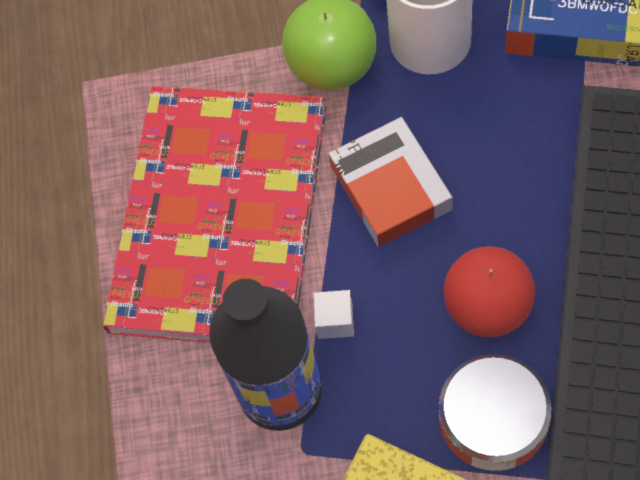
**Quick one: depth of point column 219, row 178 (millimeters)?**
1097 millimetres

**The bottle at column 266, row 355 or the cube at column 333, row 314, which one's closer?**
the bottle

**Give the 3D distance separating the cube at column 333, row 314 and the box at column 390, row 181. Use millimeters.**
128 millimetres

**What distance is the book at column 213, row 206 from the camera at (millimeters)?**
1086 millimetres

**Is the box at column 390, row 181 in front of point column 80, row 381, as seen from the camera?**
yep

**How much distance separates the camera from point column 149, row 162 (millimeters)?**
1109 millimetres

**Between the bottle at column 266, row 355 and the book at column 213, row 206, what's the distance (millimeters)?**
236 millimetres

